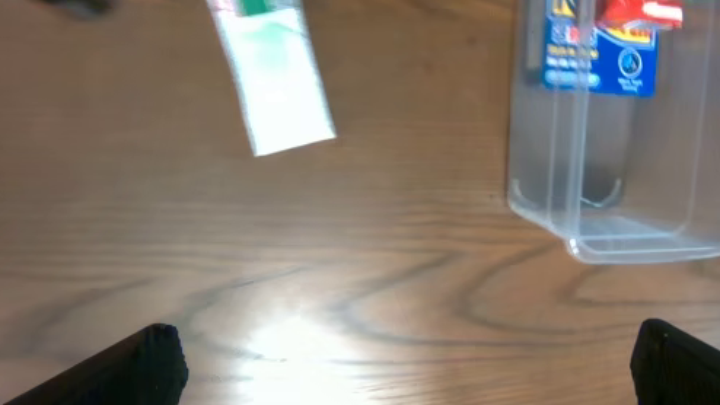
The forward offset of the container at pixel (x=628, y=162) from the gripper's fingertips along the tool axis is 29 cm.
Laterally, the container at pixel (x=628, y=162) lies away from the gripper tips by 19 cm right.
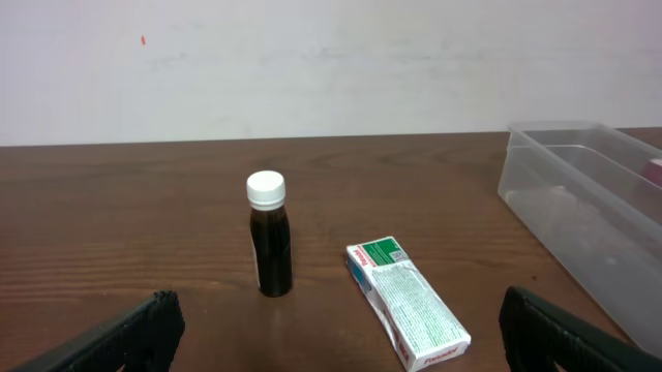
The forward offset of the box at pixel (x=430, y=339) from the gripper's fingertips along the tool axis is 10 cm.
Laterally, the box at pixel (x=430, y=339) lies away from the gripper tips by 7 cm right.
